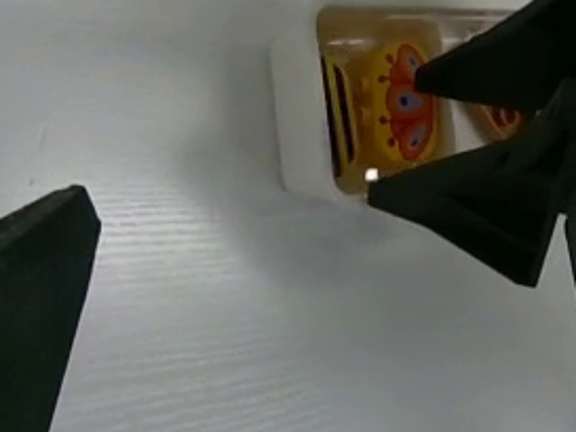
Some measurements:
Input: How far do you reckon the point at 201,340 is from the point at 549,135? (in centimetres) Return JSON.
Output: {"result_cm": 19.2}
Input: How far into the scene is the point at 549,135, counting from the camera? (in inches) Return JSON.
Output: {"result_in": 11.0}
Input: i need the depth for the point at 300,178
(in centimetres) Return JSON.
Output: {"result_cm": 38.8}
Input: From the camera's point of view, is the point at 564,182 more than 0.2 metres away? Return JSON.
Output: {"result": true}
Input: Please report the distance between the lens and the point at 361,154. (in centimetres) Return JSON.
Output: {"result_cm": 40.4}
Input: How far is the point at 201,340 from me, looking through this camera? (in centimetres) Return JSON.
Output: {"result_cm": 39.4}
